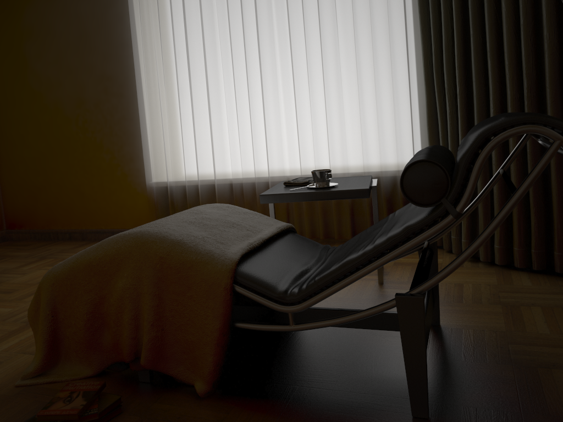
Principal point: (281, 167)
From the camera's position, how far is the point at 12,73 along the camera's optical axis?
4276mm

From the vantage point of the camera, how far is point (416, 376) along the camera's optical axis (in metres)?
1.31

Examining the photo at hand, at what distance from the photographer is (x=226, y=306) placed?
1484mm

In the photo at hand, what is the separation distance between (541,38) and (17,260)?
12.2 ft

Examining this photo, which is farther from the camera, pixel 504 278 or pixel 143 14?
pixel 143 14

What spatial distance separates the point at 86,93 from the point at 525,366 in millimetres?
3659

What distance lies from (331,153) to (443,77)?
854 mm

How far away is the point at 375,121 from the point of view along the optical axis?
10.3 ft

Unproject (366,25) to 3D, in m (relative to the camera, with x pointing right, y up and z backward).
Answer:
(0.54, 0.90, -3.09)

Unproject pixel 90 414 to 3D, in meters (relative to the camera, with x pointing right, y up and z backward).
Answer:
(-0.54, -0.69, -1.37)

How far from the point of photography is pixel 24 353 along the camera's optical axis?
1.96 meters

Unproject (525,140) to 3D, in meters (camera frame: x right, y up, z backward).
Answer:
(0.85, 0.09, -1.68)

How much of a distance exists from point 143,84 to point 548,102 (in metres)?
2.74

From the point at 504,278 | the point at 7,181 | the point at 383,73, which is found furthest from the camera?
the point at 7,181

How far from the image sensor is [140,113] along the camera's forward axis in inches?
148

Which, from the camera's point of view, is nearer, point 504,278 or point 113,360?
point 113,360

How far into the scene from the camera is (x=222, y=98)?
3509 millimetres

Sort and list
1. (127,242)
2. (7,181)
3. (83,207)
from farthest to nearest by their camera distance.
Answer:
1. (7,181)
2. (83,207)
3. (127,242)

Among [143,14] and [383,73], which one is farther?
[143,14]

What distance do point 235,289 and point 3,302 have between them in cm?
183

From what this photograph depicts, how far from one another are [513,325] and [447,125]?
1.23 meters

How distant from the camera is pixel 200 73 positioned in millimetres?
3534

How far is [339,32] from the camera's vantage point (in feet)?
10.3
